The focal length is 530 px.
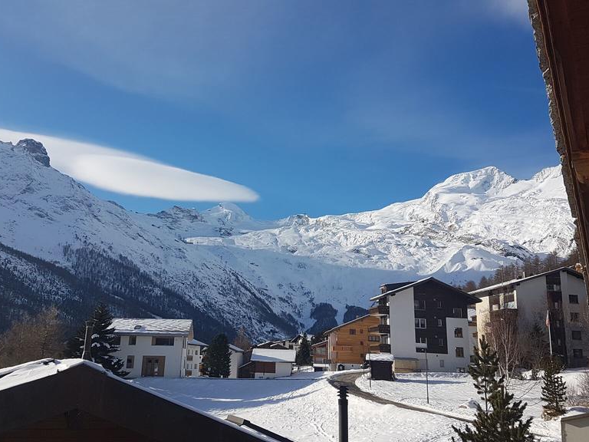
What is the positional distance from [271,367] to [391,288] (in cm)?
2008

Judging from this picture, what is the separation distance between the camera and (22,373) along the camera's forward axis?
5738mm

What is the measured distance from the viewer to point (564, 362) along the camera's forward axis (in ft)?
169

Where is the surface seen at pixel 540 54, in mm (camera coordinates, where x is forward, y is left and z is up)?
(3065, -1401, 953)

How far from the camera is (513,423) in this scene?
16.4 metres

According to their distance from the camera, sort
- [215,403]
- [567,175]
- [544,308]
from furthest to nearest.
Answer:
[544,308] > [215,403] > [567,175]

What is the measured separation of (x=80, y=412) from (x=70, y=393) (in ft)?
2.36

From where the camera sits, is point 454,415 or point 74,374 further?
point 454,415

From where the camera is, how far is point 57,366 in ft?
18.0

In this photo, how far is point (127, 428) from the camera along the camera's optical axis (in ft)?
17.2

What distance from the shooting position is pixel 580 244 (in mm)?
3946

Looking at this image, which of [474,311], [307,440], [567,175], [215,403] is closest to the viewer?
[567,175]

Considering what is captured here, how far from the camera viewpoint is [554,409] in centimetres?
2684

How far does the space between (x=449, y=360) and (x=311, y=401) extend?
25.9 meters

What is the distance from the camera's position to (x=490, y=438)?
647 inches

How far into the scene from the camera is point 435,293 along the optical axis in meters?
62.0

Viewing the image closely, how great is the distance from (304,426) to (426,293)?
3360cm

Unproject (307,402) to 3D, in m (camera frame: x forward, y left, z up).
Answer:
(39.26, -0.97, -13.53)

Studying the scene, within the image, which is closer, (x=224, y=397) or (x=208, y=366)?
(x=224, y=397)

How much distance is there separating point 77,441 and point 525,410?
29221 mm

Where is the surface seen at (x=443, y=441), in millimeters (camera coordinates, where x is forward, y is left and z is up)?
(24540, -6852, -10168)

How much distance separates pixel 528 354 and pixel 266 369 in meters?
35.7

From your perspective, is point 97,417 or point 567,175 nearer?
point 567,175
